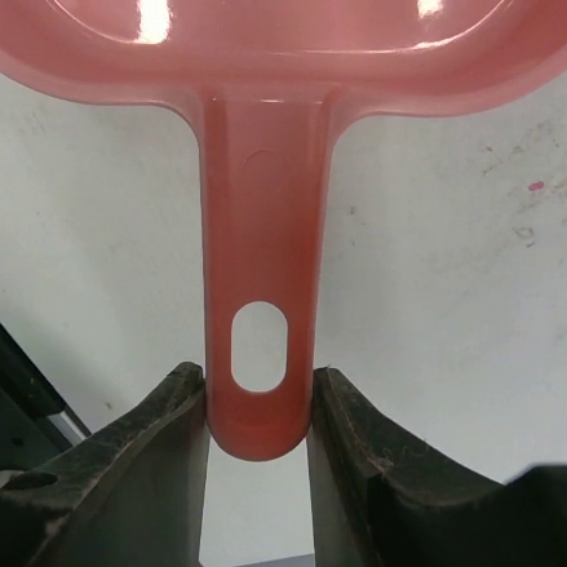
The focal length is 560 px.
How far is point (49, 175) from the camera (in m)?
0.19
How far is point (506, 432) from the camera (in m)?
0.30
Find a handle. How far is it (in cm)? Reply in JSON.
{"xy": [266, 138], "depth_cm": 11.3}
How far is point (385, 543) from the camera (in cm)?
6.4
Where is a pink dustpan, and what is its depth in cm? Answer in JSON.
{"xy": [270, 70], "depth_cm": 12.6}
